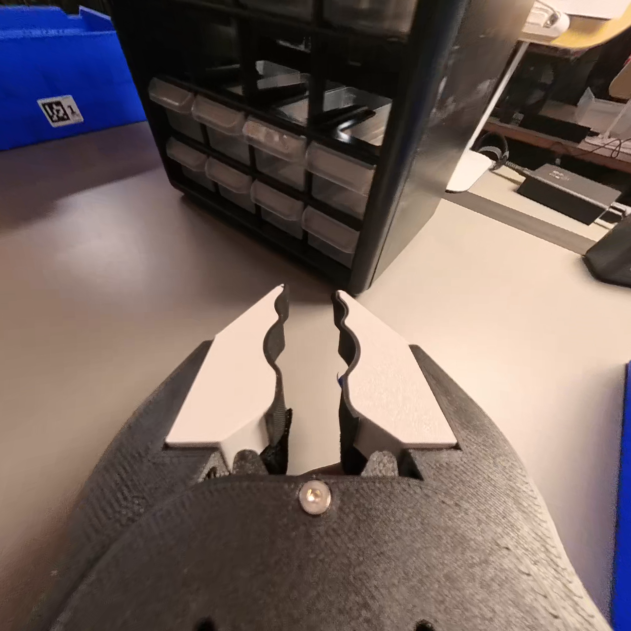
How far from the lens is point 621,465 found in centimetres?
16.9

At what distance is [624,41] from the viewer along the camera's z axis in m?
1.166

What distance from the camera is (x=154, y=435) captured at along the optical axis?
6.4 cm

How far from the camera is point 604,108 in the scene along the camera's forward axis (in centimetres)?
118.9

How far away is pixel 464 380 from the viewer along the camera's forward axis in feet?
0.648

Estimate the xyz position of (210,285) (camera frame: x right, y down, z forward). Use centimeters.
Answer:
(-9.3, -2.7, 23.5)

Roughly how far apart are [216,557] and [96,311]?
9.15 inches

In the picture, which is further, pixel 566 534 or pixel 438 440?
pixel 566 534

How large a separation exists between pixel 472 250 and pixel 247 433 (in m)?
0.315

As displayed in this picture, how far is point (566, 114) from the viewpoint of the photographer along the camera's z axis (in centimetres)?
129.3

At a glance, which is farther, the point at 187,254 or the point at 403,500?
the point at 187,254

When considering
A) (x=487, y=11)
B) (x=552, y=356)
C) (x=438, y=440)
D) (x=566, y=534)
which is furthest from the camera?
(x=552, y=356)

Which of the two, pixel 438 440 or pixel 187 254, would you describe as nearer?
pixel 438 440

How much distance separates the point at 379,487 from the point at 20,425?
0.217 meters

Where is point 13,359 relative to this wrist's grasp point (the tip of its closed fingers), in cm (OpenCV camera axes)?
(-20.4, 4.5, 2.8)

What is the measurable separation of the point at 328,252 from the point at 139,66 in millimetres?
226

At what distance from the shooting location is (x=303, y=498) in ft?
0.169

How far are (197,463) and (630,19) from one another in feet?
1.770

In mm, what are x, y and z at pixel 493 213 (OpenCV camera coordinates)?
(234, -134, 347)

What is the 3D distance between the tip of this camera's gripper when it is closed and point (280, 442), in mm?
95

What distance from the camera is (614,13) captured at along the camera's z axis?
0.913ft

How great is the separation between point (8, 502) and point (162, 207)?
274mm

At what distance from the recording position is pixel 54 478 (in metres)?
0.143

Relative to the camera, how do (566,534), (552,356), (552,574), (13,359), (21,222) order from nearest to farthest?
(552,574)
(566,534)
(13,359)
(552,356)
(21,222)

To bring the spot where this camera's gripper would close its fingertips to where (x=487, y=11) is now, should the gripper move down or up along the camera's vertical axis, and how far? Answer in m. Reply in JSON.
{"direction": "up", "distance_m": 0.123}

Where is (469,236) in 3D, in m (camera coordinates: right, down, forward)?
(0.181, -0.093, 0.312)

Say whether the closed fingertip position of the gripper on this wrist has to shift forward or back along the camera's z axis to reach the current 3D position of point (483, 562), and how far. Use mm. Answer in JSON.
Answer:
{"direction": "back", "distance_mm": 110}
